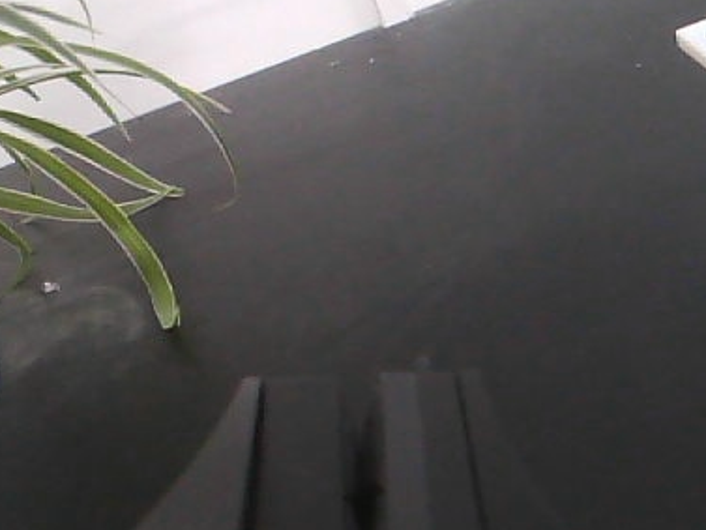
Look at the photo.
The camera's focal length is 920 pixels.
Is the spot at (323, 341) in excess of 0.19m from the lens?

Yes.

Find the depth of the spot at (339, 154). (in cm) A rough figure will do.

About 60cm.

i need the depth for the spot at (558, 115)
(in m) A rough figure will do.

About 0.55m.

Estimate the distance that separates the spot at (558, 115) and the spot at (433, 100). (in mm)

About 108mm.

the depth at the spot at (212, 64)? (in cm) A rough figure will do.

About 81cm.

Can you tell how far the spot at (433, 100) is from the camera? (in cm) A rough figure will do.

About 63cm.

